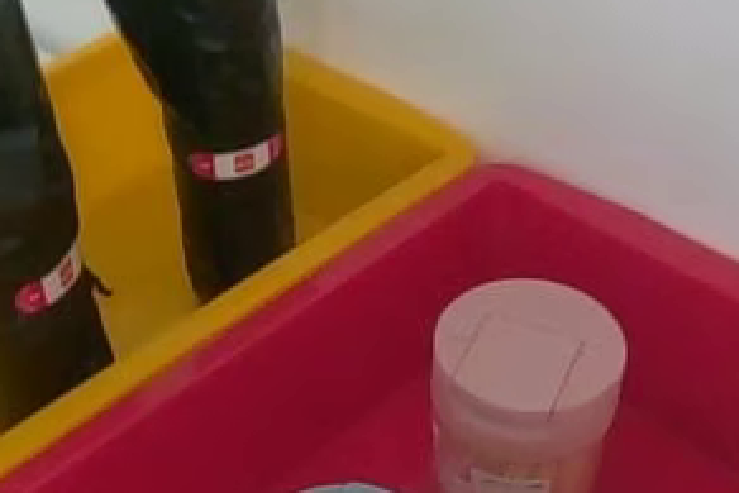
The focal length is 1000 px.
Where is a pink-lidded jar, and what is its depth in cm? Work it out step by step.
Location: (530, 365)
Edges: (434, 426), (608, 426)
Apparent span = 608 − 434 = 174 px
True span ≈ 4.4 cm
Distance = focal length × true span / apparent span = 1000 × 4.4 / 174 = 25.3 cm
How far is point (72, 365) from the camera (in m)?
0.313
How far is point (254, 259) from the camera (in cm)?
36.2
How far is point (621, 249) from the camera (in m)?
0.304
